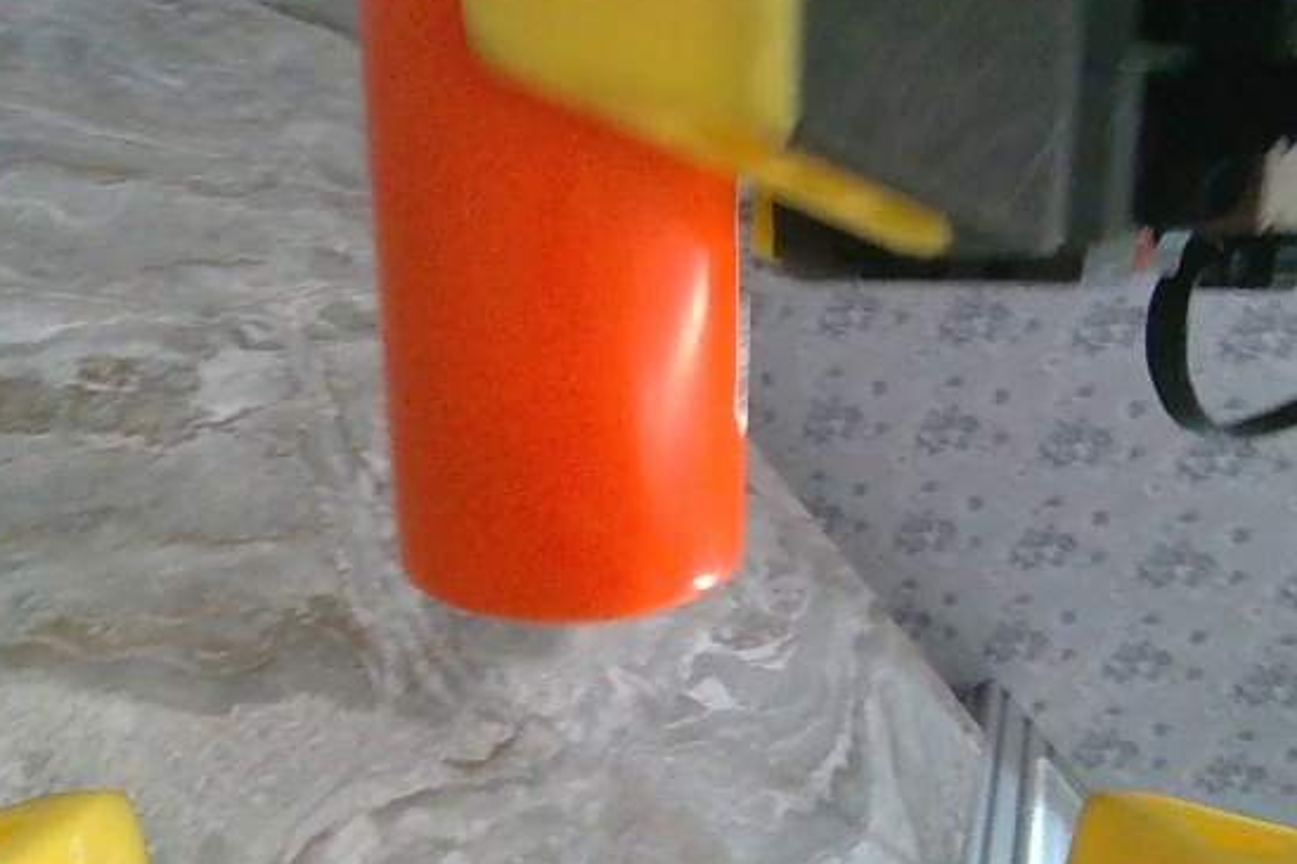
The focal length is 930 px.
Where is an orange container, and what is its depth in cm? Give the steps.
Position in the image: (557, 256)
Opposite edges: (382, 280), (736, 257)
Span in the image = sqrt((736 - 382)**2 + (280 - 257)**2) = 355 px
True span ~ 4.8 cm
Distance = focal length * true span / span in the image = 930 * 4.8 / 355 = 12.6 cm
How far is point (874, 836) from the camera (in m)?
0.544
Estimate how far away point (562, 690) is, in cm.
44.4
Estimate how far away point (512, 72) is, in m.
0.107
